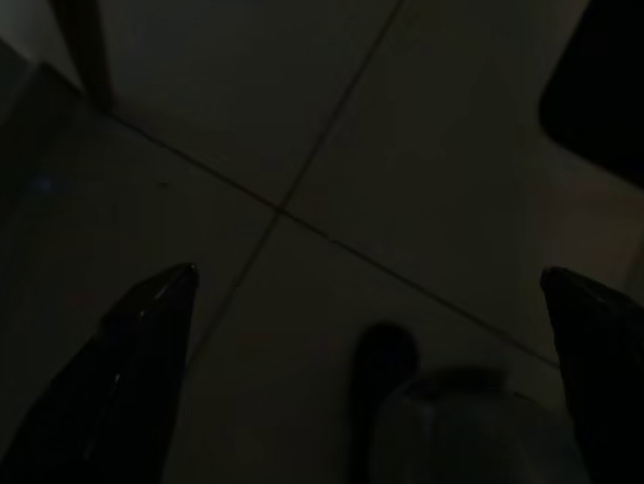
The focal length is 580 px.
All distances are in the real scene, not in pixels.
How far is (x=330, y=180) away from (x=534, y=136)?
9.70 inches

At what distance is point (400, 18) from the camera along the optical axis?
0.680m

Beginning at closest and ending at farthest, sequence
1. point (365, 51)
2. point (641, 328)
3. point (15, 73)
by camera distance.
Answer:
1. point (641, 328)
2. point (15, 73)
3. point (365, 51)

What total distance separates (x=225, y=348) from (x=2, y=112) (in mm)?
332

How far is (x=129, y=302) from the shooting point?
0.304 feet

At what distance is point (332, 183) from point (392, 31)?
0.653 ft

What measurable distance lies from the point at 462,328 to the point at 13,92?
53.1 centimetres

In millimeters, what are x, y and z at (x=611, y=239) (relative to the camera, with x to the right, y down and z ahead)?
(336, -2, 660)

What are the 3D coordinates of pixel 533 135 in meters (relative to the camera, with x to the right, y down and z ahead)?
(0.250, -0.125, 0.671)

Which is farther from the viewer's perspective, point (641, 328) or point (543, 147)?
point (543, 147)

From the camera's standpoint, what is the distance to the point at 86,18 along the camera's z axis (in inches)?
19.24

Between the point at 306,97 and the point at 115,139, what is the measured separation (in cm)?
22.4

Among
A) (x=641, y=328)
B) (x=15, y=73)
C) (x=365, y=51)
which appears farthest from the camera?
(x=365, y=51)

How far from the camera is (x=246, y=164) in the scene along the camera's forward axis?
659 millimetres

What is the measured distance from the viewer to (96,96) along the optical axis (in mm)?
630

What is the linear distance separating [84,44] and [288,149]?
239 millimetres

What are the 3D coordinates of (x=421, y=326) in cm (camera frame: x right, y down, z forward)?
(11.3, 9.5, 64.8)

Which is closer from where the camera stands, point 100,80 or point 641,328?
point 641,328

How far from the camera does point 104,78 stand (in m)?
0.599

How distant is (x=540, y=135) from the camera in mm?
671

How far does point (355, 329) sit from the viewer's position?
647 millimetres

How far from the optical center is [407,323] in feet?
2.127
